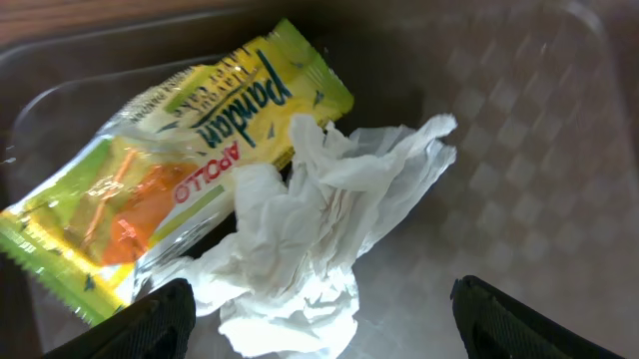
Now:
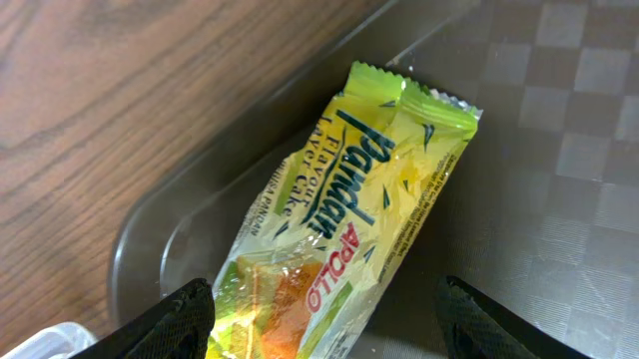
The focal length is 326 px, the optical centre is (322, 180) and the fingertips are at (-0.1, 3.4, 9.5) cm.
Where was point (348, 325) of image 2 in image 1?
[212, 217]
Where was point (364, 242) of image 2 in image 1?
[243, 159]
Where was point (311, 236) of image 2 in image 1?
[196, 141]
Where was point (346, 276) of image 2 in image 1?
[219, 181]
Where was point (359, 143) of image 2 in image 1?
[264, 82]
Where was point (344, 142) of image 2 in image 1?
[254, 76]
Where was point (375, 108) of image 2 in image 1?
[287, 62]
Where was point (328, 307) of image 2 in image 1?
[195, 201]
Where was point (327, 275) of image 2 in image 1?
[200, 176]
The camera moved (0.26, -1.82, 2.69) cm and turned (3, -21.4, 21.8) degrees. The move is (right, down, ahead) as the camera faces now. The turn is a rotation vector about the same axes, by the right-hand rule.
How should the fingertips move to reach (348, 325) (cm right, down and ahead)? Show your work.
Same point in image 1: (212, 217)
Lens distortion: small
Corrected for the turn = (212, 217) rotated by (-3, 21.4, -21.8) degrees = (358, 247)
Parallax in y = 247 - 325 = -78 px
Pixels from centre = 247 - 180 = 67 px
Depth = (focal length * move down - pixels from centre * move ahead) / parallax = (326 * (-1.82) - 67 * 2.69) / (-78) = (-593.32 - 180.23) / (-78) = -773.55 / (-78) = 9.9 cm
Right of the camera = (x - centre x) * depth / focal length = (348 - 322) * 9.9 / 326 = 0.8 cm
Down from the camera = (y - centre y) * depth / focal length = (325 - 180) * 9.9 / 326 = 4.4 cm
Offset = (right, down, depth) - fingertips = (0.8, 4.4, 9.9) - (-0.1, 3.4, 9.5) = (0.9, 1.0, 0.4) cm
If I closed now, would that point be between the fingertips? maybe
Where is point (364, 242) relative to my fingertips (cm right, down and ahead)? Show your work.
Same point in image 1: (243, 159)
Lens distortion: small
Corrected for the turn = (243, 159) rotated by (-3, 21.4, -21.8) degrees = (365, 183)
Parallax in y = 183 - 242 = -59 px
Pixels from centre = 183 - 180 = 3 px
Depth = (focal length * move down - pixels from centre * move ahead) / parallax = (326 * (-1.82) - 3 * 2.69) / (-59) = (-593.32 - 8.07) / (-59) = -601.39 / (-59) = 10.2 cm
Right of the camera = (x - centre x) * depth / focal length = (364 - 322) * 10.2 / 326 = 1.3 cm
Down from the camera = (y - centre y) * depth / focal length = (242 - 180) * 10.2 / 326 = 1.9 cm
Offset = (right, down, depth) - fingertips = (1.3, 1.9, 10.2) - (-0.1, 3.4, 9.5) = (1.4, -1.5, 0.7) cm
If I closed now, would that point be between the fingertips? maybe
